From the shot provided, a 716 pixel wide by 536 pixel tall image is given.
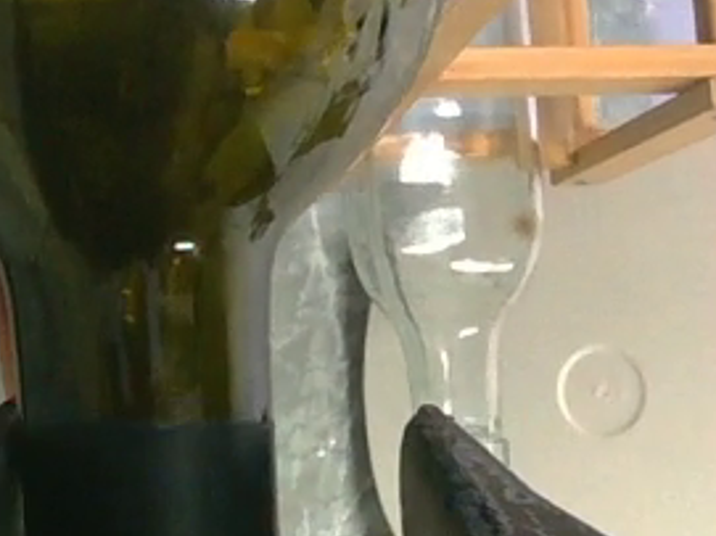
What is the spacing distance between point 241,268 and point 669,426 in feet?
1.23

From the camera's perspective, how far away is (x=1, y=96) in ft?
0.32

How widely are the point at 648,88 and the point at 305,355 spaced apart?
0.25 metres

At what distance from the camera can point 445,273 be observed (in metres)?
0.34

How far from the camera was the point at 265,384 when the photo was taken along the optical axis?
0.389 ft

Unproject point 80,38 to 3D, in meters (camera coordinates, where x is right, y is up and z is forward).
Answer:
(-0.024, 0.020, 0.096)

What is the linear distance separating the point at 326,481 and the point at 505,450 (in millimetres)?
112

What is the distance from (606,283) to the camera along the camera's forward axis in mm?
477

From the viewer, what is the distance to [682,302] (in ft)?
1.50

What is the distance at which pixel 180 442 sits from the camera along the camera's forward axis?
109 mm

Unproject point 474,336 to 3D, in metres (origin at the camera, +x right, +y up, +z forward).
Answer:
(0.034, -0.021, 0.348)

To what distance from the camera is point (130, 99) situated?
99 millimetres

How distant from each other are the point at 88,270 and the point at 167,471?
21mm

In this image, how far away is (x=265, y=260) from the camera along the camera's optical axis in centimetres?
11.7

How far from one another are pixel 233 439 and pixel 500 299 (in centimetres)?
24.3

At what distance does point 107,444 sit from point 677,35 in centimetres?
100.5

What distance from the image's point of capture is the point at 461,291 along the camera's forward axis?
1.126ft

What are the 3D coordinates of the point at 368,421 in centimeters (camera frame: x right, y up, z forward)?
(0.4, -7.2, 54.0)
